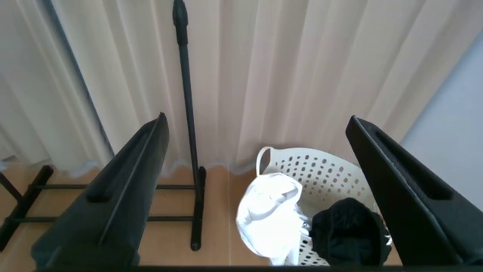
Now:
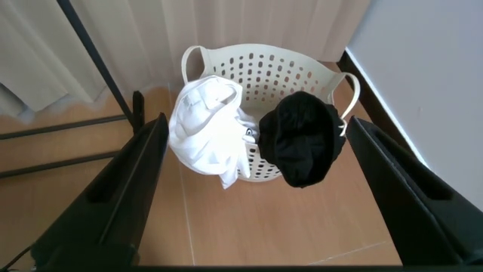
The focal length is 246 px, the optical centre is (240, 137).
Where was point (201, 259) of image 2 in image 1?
out of view
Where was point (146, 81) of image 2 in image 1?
[211, 159]
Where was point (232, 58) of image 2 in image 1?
[291, 157]
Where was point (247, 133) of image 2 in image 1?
[303, 226]
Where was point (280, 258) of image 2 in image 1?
out of view
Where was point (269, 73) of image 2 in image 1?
[319, 173]
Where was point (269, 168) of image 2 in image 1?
[315, 261]
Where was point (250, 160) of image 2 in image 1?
[300, 250]
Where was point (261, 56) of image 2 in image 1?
[315, 158]
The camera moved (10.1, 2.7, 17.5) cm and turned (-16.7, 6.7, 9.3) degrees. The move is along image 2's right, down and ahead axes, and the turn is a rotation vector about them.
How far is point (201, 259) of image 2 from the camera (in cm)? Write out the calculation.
Match in image 1: out of view, so can't triangulate
Estimated depth ≈ 74.8 cm
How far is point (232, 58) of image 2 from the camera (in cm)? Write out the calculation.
Match in image 1: (291, 157)
Lens distortion: small
Without the rotation = (291, 157) rotated by (16.7, -6.7, -9.3) degrees = (259, 79)
Disparity in x = 259 - 232 = 27 px
Pixels from centre = 259 - 240 = 19 px
Depth = (focal length * move right - pixels from centre * move ahead) / disparity = (246 * 10.1 - 19 * 17.5) / 27 = (2484.6 - 332.5) / 27 = 2152.1 / 27 = 79.7 cm
